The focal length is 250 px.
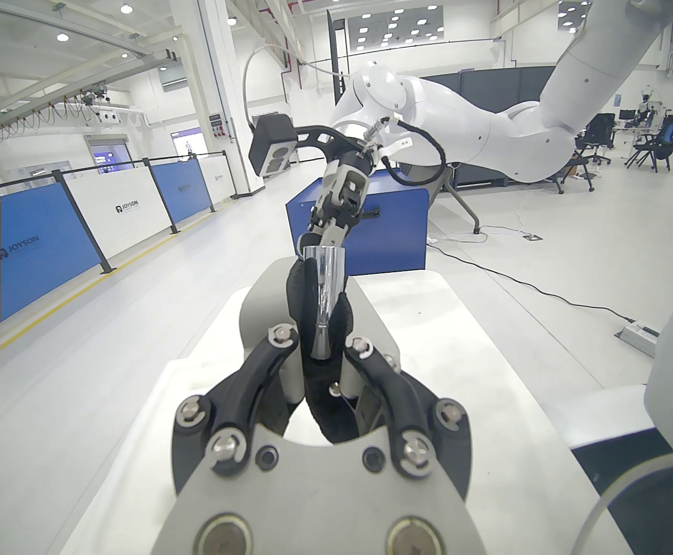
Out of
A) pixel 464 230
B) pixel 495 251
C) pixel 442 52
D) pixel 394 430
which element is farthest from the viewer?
pixel 442 52

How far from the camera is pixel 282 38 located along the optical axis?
610.6 centimetres

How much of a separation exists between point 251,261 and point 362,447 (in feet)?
8.481

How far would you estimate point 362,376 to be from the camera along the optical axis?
80 millimetres

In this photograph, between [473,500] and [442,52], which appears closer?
[473,500]

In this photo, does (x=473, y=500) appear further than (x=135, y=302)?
No

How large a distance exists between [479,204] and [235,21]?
20.162 feet

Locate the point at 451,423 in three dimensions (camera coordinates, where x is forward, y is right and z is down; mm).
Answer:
(70, 37, 40)

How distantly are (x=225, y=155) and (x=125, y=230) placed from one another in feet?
11.456

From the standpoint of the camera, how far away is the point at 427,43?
18.164ft

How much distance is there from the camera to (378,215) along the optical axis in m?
0.701

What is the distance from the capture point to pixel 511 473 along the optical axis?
0.263m

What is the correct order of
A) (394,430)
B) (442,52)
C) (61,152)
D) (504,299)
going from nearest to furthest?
1. (394,430)
2. (504,299)
3. (61,152)
4. (442,52)

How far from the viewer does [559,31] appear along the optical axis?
14.097 ft

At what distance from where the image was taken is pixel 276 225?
361.2 centimetres

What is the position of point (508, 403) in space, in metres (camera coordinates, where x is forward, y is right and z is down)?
(0.337, 0.260, 0.169)

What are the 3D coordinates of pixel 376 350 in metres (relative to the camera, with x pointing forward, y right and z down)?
(0.087, 0.019, 0.023)

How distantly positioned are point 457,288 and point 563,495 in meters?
1.604

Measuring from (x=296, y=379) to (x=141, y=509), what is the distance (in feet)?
1.081

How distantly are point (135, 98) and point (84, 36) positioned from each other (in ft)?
6.598

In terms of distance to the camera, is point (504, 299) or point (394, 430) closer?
point (394, 430)

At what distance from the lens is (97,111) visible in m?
4.648

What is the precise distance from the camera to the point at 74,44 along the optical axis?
12.277 ft
